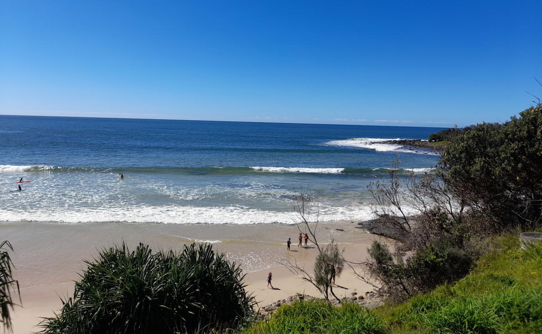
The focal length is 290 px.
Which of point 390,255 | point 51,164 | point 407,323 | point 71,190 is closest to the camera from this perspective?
point 407,323

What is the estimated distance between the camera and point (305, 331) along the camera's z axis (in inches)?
203

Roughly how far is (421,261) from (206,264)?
6100mm

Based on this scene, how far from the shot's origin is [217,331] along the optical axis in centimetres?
572

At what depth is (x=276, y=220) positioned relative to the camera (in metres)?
19.6

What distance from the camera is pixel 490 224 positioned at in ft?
36.8

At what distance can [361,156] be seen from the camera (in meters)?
52.0

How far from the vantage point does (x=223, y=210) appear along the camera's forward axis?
21422 millimetres

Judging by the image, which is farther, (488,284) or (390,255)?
(390,255)

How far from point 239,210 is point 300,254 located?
742 centimetres

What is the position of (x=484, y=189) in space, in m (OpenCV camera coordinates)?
(7.91, 0.84, 10.86)

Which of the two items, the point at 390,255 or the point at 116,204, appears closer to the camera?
the point at 390,255

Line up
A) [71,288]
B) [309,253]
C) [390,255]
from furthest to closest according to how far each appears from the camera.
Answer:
[309,253]
[71,288]
[390,255]

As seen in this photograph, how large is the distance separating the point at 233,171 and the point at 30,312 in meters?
26.9

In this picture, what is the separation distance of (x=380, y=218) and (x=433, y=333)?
8430 millimetres

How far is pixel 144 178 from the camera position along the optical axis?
31.6 meters

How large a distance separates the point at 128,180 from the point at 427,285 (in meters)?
28.9

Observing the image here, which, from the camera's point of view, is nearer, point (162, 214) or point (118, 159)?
point (162, 214)

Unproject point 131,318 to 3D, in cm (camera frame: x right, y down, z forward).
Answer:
(-284, 307, 595)

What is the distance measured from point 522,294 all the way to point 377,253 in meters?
4.60

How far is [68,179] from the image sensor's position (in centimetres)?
2994

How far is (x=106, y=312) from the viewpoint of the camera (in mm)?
6035

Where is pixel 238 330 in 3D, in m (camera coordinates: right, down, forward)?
(-0.67, 3.37, 6.02)
